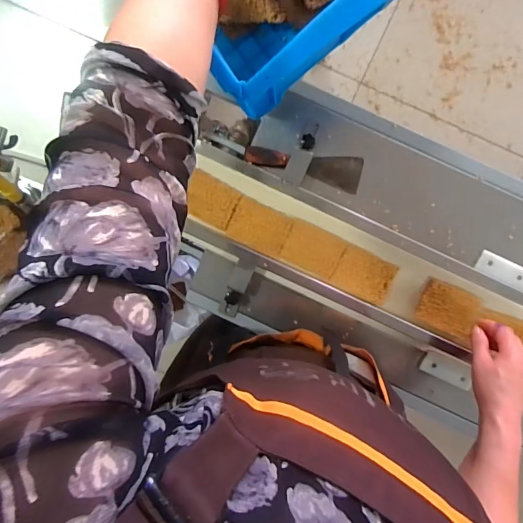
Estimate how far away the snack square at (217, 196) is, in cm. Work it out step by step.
Edge pixels: (188, 188), (234, 211)
True size ≈ 8.0 cm
Size in pixels = √((234 - 188)² + (211 - 188)²) = 51 px
Focal length ≈ 410 px
Depth = focal length · true size / size in pixels = 410 · 8.0 / 51 = 64.3 cm
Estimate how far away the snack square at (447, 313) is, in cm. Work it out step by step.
Edge pixels: (420, 294), (476, 322)
True size ≈ 9.7 cm
Size in pixels = √((476 - 420)² + (322 - 294)²) = 63 px
Depth = focal length · true size / size in pixels = 410 · 9.7 / 63 = 63.1 cm
